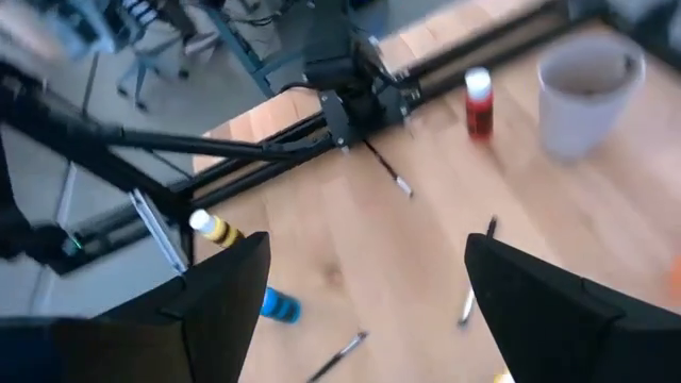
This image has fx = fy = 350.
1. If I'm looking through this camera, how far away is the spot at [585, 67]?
36.5 centimeters
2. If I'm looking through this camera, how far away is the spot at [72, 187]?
235.7 centimeters
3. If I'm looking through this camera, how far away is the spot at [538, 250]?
38.6 centimeters
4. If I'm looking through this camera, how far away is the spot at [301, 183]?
55.8 centimeters
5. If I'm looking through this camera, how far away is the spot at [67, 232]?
63.6 centimeters
